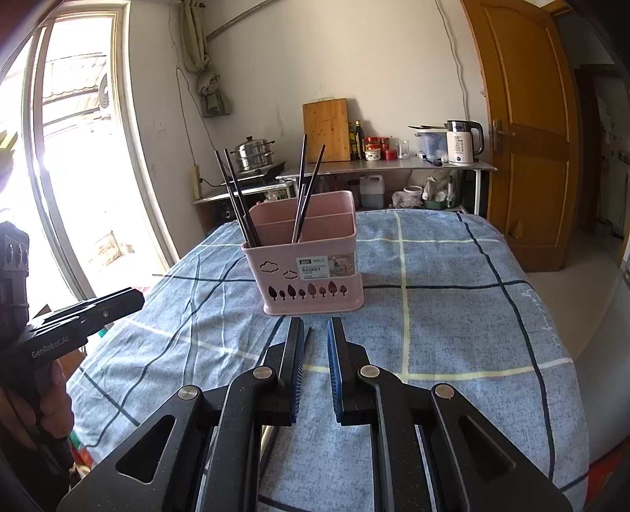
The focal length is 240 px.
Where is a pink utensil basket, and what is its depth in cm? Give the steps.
Position in the image: (314, 274)
Edge pixels: (248, 261), (355, 249)
Size in pixels = sqrt((355 - 248)^2 + (261 - 249)^2) = 108 px
True size: about 13.6 cm
Depth = focal length * true size / size in pixels = 240 * 13.6 / 108 = 30.2 cm
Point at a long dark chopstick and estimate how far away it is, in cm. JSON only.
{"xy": [302, 214], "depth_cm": 30.7}
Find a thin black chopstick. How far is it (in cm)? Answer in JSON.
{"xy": [246, 235], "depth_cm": 31.5}
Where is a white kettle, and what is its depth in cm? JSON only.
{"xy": [462, 153], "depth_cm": 93.3}
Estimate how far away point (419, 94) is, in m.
1.16
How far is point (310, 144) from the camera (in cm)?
149.9
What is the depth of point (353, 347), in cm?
9.6
